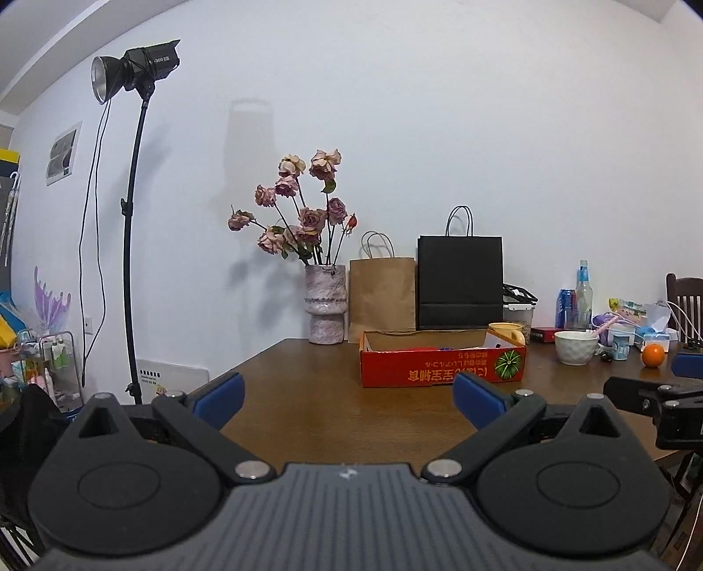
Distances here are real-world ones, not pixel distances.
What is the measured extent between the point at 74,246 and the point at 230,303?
1.063 m

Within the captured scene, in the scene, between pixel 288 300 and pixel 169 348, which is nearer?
pixel 288 300

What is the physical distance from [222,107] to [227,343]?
93.4 cm

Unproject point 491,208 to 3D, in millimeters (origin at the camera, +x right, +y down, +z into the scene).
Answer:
(463, -274, 978)

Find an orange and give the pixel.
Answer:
(652, 354)

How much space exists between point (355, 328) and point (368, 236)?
0.297m

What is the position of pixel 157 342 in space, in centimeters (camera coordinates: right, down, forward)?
(-80.2, 20.7, 119.7)

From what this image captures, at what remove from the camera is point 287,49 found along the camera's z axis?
41.23 inches

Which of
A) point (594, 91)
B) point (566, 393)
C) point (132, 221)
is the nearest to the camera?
point (566, 393)

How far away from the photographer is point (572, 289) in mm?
938

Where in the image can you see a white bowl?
(575, 348)

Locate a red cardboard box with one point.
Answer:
[442,367]

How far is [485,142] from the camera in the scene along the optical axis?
37.95 inches

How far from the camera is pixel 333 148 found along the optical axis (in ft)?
3.434

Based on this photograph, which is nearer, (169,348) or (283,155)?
(283,155)

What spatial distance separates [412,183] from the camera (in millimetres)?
1014

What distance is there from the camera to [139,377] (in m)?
1.218

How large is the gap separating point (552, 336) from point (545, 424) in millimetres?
972

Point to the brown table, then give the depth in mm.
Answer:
(333,387), 591 mm

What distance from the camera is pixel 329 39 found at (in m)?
1.019

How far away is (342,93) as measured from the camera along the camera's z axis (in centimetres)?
102.9
